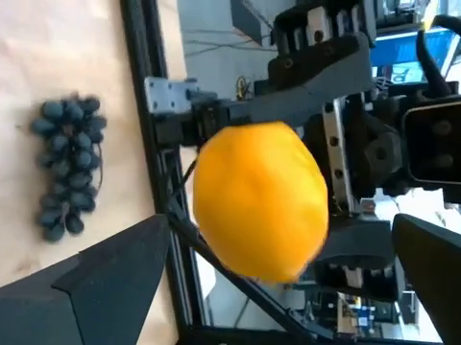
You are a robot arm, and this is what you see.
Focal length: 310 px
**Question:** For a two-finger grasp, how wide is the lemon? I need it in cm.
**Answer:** 5.1 centimeters

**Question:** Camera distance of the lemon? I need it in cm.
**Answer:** 10.6 centimeters

